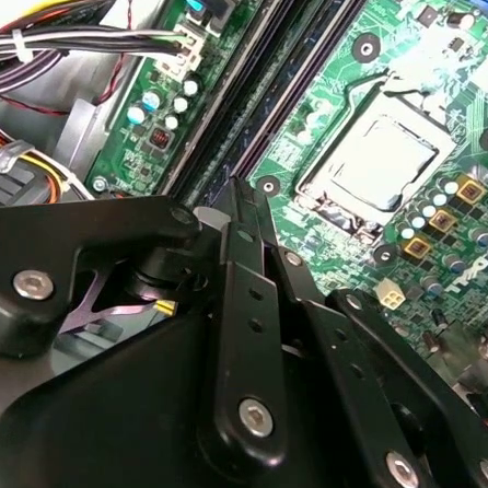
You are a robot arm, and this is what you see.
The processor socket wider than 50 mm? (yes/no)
yes
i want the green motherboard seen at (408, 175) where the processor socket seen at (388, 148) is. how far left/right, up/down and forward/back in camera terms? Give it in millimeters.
left 12 mm, then up 12 mm, then back 5 mm
